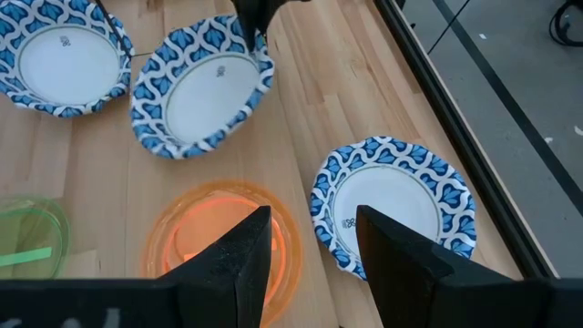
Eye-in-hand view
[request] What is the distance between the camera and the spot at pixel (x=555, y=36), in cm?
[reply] 173.5 centimeters.
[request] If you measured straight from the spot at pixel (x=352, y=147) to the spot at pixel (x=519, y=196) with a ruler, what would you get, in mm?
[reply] 1315 millimeters.
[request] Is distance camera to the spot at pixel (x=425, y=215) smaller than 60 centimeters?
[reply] Yes.
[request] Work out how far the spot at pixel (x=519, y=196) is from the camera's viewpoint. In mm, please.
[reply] 1279 millimeters.
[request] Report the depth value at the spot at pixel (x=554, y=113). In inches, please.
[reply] 58.4 inches.
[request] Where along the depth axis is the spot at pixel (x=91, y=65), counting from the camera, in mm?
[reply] 451 millimeters.
